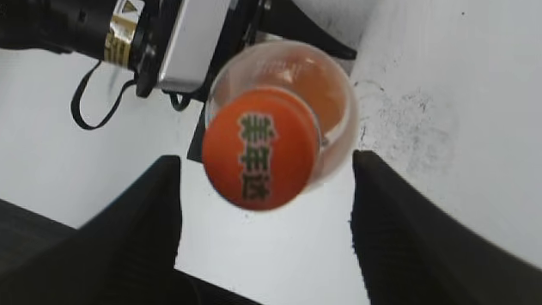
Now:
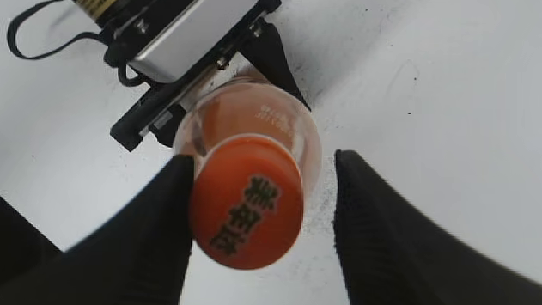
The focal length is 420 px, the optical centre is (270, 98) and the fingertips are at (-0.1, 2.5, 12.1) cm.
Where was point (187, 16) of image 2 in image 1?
[181, 21]
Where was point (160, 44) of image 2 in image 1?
[171, 57]
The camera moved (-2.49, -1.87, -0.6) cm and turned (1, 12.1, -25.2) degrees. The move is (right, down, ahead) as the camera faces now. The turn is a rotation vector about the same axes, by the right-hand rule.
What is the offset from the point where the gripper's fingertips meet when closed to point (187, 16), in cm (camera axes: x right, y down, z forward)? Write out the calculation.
Same point in image 1: (181, 21)
Lens distortion: small
Corrected for the turn = (181, 21) rotated by (-1, -12.1, 25.2) degrees = (130, -28)
Shift in x = 130 - 187 = -57 px
Pixels from centre = 130 - 270 = -140 px
Depth = (focal length * move right - pixels from centre * move ahead) / shift = (420 * (-2.49) - (-140) * (-0.6)) / (-57) = (-1045.8 - 84) / (-57) = -1129.8 / (-57) = 19.8 cm
Right of the camera = (x - centre x) * depth / focal length = (187 - 270) * 19.8 / 420 = -3.9 cm
Down from the camera = (y - centre y) * depth / focal length = (16 - 98) * 19.8 / 420 = -3.9 cm
From the fingertips = (right, down, depth) - fingertips = (-3.9, -3.9, 19.8) - (-0.1, 2.5, 12.1) = (-3.8, -6.4, 7.7) cm
Between the fingers? no
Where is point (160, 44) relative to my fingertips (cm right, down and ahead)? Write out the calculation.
Same point in image 1: (171, 57)
Lens distortion: small
Corrected for the turn = (171, 57) rotated by (-1, -12.1, 25.2) degrees = (102, 1)
Shift in x = 102 - 160 = -58 px
Pixels from centre = 102 - 270 = -168 px
Depth = (focal length * move right - pixels from centre * move ahead) / shift = (420 * (-2.49) - (-168) * (-0.6)) / (-58) = (-1045.8 - 100.8) / (-58) = -1146.6 / (-58) = 19.8 cm
Right of the camera = (x - centre x) * depth / focal length = (160 - 270) * 19.8 / 420 = -5.2 cm
Down from the camera = (y - centre y) * depth / focal length = (44 - 98) * 19.8 / 420 = -2.5 cm
From the fingertips = (right, down, depth) - fingertips = (-5.2, -2.5, 19.8) - (-0.1, 2.5, 12.1) = (-5.1, -5.0, 7.7) cm
Between the fingers? no
